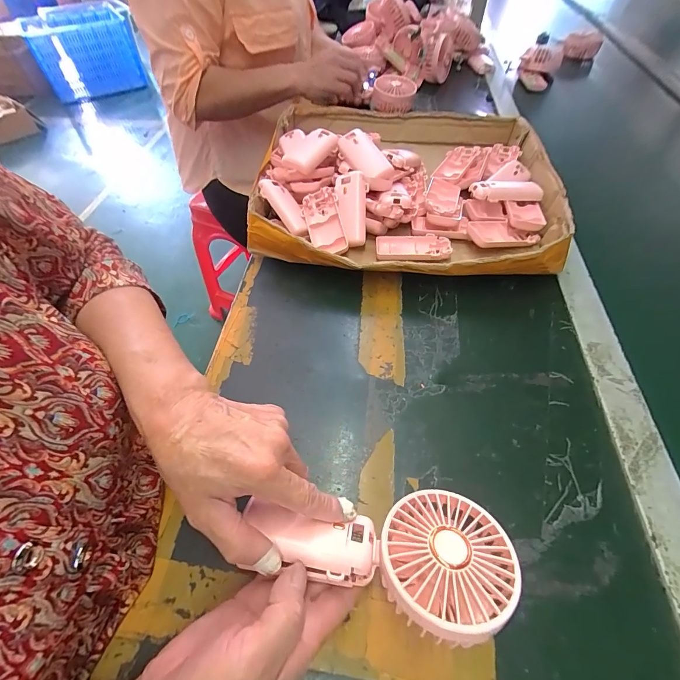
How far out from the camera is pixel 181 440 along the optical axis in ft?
0.70

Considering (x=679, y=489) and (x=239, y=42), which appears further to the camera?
(x=239, y=42)

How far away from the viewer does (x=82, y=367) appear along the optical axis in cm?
21.4

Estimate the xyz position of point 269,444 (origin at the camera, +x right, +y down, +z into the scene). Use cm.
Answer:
(-4.4, 6.5, 21.9)

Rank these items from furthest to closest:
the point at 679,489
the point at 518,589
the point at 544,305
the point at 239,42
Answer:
the point at 239,42 → the point at 544,305 → the point at 679,489 → the point at 518,589

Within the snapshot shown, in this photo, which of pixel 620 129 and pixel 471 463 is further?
pixel 620 129

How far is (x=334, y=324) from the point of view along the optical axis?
1.359 feet

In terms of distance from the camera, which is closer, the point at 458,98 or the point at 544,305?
the point at 544,305

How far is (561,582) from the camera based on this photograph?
0.858ft

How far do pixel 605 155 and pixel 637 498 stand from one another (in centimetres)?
143.7

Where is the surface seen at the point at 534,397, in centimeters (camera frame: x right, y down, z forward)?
(19.4, 5.7, 35.1)

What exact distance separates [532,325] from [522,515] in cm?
20.7

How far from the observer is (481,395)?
352 mm

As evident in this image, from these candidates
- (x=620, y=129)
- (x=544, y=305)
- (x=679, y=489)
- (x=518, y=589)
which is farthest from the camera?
(x=620, y=129)

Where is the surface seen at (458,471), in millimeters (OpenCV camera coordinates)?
(104, 115, 307)

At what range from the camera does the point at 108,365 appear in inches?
9.65

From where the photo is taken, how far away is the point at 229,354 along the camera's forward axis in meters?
0.38

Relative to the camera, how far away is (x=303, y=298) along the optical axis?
44.0 cm

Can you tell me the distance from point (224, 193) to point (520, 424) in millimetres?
834

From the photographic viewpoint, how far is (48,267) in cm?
25.9

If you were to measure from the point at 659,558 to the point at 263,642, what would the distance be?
11.55 inches

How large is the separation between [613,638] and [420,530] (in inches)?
6.00

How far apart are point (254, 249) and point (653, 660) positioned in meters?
0.50
